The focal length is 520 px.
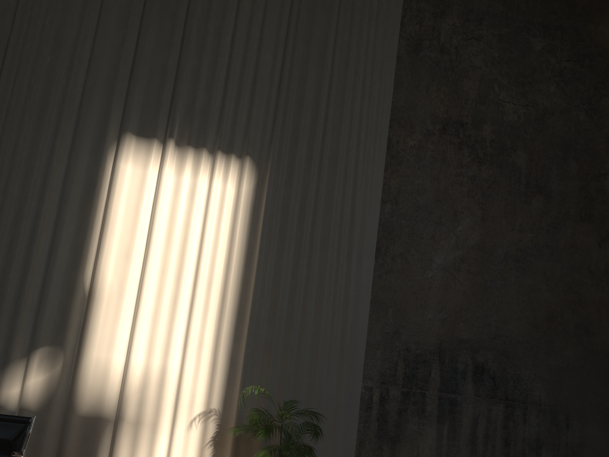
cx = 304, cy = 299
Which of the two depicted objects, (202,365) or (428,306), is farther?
(428,306)

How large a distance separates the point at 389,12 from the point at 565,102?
3154mm

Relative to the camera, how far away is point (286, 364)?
6.78m

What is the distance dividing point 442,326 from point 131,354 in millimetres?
4228

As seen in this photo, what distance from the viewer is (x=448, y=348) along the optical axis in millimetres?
7404

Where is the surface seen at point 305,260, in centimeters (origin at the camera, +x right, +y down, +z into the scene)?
(2, -51, 703)

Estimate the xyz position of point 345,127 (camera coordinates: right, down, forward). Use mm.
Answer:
(585, -2428, 7399)

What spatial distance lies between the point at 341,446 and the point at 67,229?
175 inches

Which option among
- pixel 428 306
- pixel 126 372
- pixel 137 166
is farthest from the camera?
pixel 428 306

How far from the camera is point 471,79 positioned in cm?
805

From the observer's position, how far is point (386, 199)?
7.54m

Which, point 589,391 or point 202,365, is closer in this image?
point 202,365

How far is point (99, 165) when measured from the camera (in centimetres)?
668

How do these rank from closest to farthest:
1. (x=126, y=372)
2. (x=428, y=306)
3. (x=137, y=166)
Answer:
(x=126, y=372)
(x=137, y=166)
(x=428, y=306)

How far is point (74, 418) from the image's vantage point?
20.4ft

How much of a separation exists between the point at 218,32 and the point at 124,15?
4.13ft

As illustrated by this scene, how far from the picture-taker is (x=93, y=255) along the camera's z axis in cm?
662

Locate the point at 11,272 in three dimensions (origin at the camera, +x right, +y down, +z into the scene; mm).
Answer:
(-3556, -320, 6333)

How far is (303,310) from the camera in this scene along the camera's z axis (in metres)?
6.92

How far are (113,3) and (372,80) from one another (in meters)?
3.67

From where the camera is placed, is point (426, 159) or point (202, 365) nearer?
point (202, 365)

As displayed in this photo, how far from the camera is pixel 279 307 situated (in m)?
6.85

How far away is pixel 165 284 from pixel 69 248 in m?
1.25
